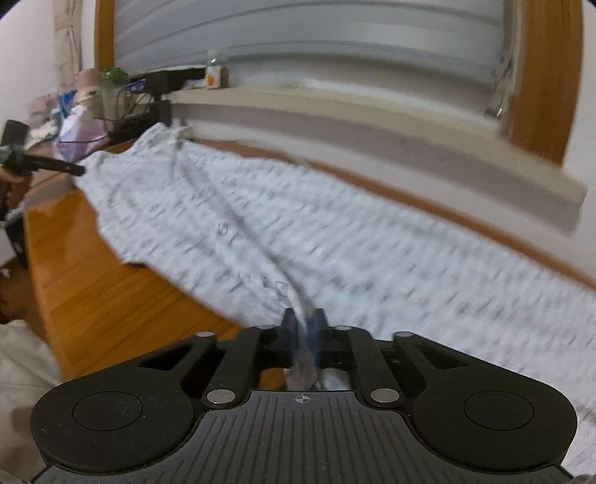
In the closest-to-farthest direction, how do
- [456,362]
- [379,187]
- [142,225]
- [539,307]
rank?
1. [456,362]
2. [539,307]
3. [142,225]
4. [379,187]

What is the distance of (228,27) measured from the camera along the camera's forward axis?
44.0cm

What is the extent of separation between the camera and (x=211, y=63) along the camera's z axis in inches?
16.72

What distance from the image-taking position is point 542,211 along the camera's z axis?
11.13 inches

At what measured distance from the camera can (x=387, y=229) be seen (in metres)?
0.286

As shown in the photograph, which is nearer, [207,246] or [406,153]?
[207,246]

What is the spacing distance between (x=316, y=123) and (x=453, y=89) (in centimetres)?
22.2

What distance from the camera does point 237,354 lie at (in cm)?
7.4

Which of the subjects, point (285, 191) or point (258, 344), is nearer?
point (258, 344)

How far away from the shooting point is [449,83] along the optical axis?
1.023ft

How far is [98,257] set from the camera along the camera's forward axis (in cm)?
23.0

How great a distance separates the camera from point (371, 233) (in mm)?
278

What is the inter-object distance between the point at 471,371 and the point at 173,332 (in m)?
0.181

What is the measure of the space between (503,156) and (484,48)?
0.178m

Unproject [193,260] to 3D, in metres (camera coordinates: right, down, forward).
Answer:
(-0.095, 0.008, 0.222)

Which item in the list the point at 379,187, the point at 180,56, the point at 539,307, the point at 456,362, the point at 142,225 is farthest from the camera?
the point at 180,56

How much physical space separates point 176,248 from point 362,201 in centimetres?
21.6

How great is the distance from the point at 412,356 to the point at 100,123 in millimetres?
738

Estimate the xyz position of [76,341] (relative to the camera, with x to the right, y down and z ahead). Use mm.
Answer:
(-178, 69, 152)

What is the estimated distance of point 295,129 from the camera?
1.393ft

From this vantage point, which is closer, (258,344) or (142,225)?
(258,344)

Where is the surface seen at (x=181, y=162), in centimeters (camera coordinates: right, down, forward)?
(-20.0, -14.4, 39.8)

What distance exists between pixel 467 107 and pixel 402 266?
0.938 ft
